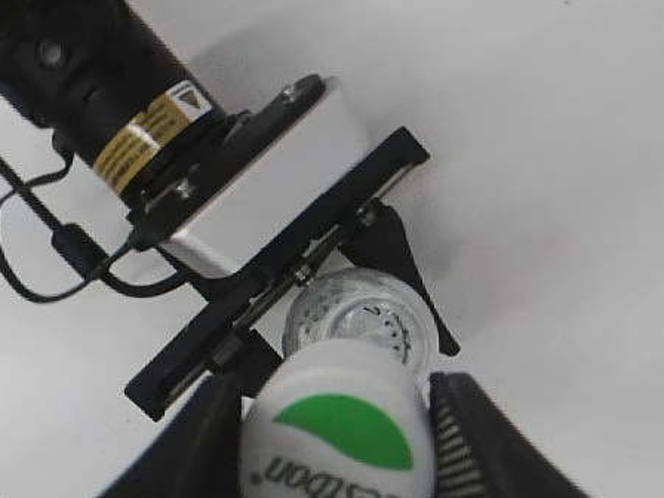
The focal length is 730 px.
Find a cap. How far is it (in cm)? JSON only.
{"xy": [335, 452], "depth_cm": 10.6}
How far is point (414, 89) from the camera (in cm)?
38.4
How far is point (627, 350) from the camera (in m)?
0.377
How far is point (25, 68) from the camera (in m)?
0.272
